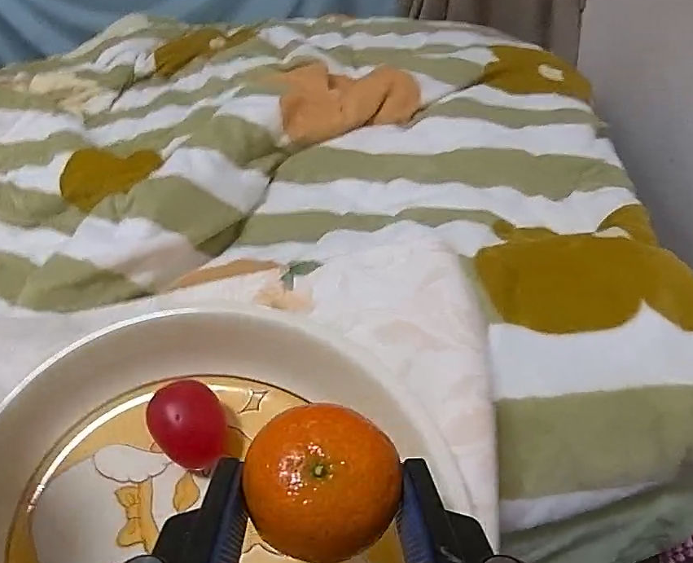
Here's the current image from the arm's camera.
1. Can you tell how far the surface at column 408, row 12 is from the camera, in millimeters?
About 1149 millimeters
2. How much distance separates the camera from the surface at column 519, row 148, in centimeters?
About 62.2 centimeters
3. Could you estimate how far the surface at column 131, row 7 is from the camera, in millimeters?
About 1174 millimeters
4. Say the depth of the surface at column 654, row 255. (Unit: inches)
About 14.5 inches
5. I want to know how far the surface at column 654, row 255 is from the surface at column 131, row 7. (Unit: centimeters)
About 140.0 centimeters
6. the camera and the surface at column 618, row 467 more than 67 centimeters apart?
No
